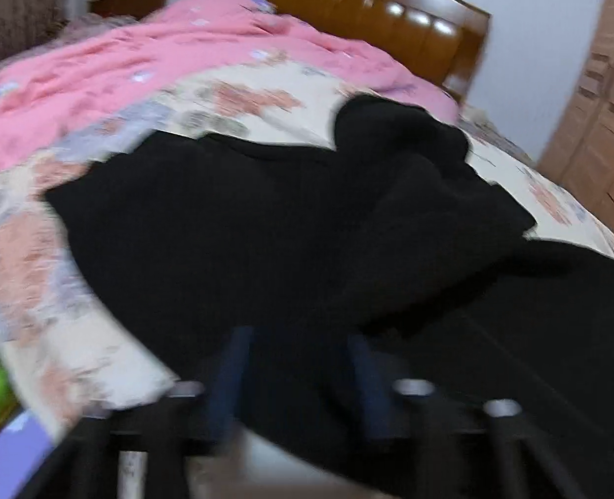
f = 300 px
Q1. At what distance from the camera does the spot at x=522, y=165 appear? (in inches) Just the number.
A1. 16.7

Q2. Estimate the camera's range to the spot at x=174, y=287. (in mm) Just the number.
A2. 150

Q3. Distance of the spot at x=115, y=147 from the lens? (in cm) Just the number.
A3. 23.8

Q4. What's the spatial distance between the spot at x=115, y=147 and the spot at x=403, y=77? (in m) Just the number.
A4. 1.174

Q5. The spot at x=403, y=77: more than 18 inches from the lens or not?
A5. yes

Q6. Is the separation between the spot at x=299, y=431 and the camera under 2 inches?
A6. no

